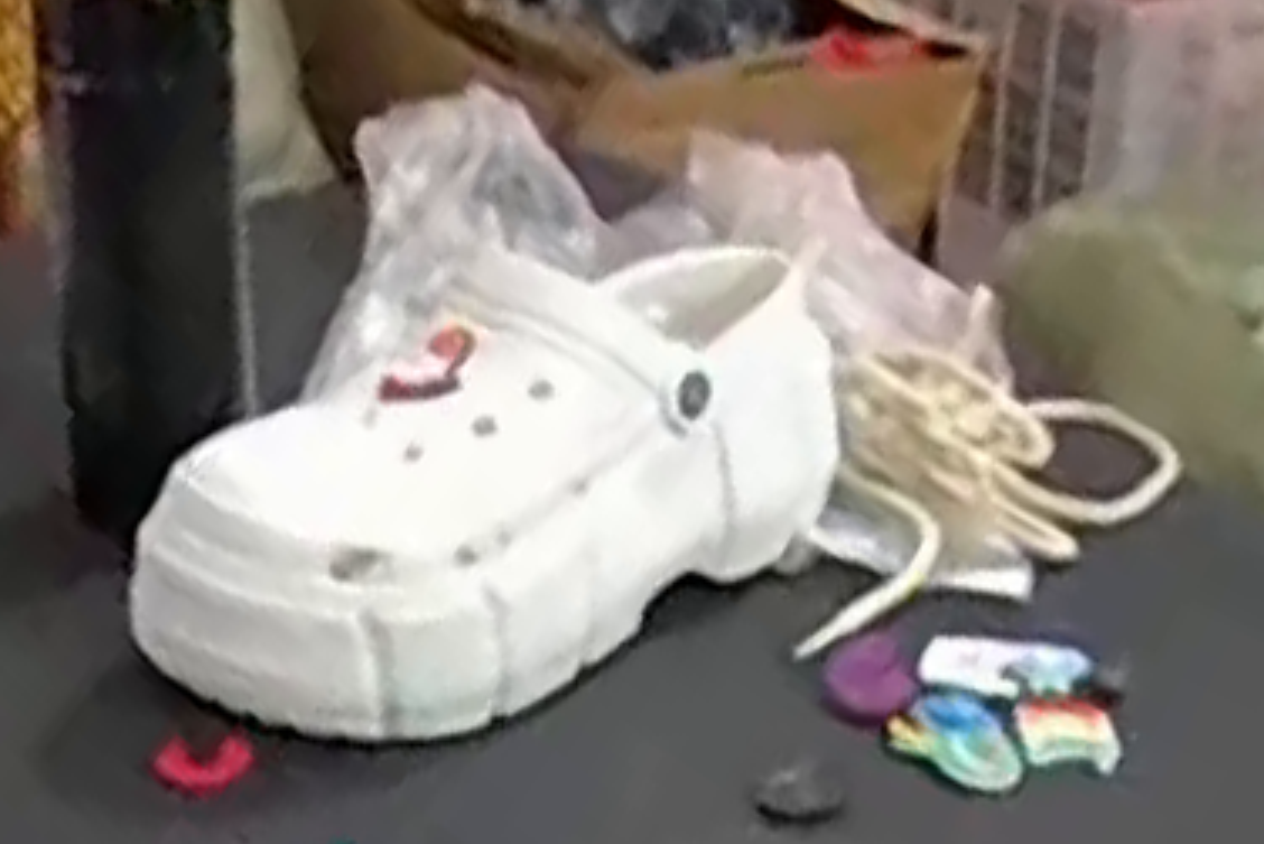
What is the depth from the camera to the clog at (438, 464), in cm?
72.7
